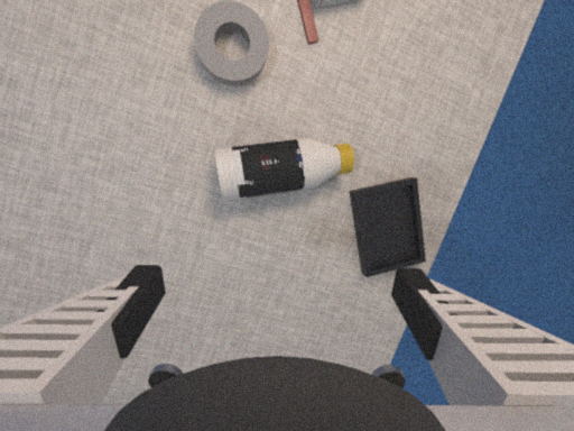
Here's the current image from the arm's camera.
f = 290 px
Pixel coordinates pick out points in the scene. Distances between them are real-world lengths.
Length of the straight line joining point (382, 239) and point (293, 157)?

15.2 cm.

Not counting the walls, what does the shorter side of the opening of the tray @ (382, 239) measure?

6.3 cm.

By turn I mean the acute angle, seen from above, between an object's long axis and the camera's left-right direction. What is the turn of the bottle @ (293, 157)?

7 degrees.

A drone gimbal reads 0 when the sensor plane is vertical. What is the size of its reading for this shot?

76 degrees.

